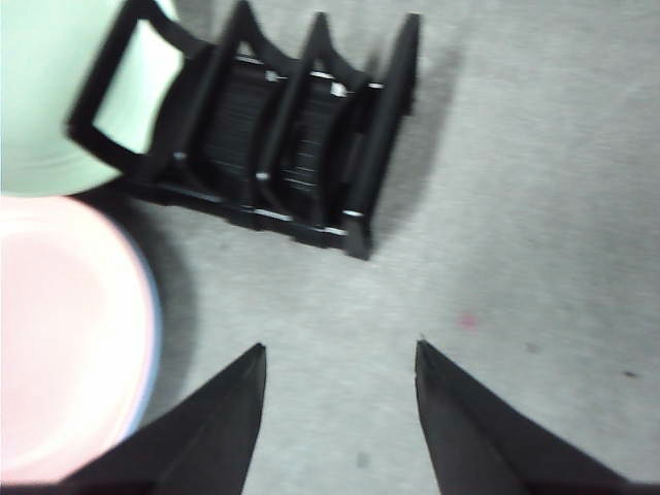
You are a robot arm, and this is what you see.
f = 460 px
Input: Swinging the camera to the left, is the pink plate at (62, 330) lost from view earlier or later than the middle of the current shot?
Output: later
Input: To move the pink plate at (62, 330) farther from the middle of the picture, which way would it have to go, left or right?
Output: left
